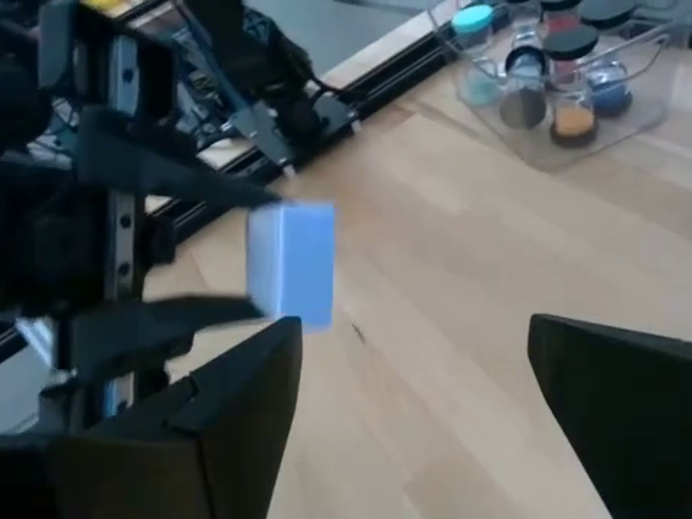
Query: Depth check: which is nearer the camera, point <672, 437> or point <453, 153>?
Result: Point <672, 437>
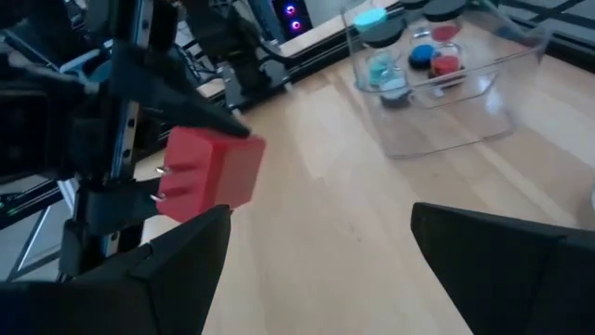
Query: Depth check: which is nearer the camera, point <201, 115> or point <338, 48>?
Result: Point <201, 115>
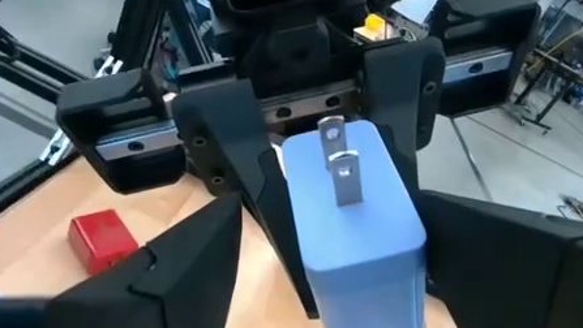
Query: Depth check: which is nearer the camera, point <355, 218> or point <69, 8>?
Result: Point <355, 218>
